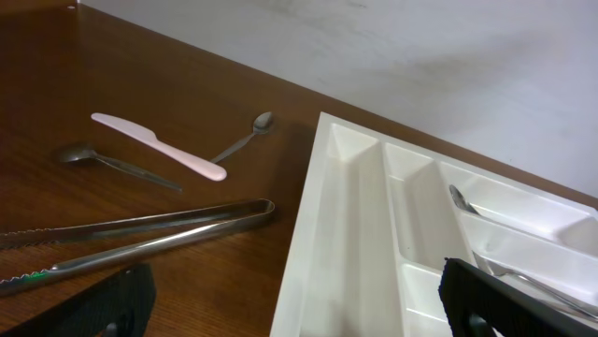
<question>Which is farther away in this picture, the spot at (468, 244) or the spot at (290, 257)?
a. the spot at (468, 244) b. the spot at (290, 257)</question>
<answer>a</answer>
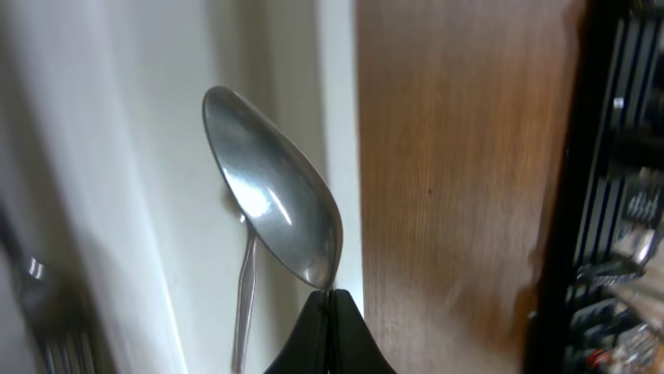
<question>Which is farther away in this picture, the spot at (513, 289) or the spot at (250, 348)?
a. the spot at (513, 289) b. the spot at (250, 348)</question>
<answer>a</answer>
